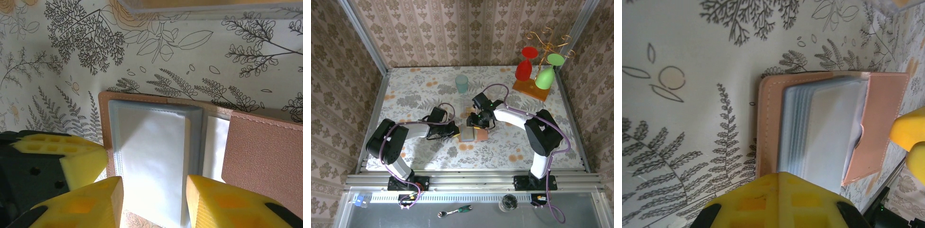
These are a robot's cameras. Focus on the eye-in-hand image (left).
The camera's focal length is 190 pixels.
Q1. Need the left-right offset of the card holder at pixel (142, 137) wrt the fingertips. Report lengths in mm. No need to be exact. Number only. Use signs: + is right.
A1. -8

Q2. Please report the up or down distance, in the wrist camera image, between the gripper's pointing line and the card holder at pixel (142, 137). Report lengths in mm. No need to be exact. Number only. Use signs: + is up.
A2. 2

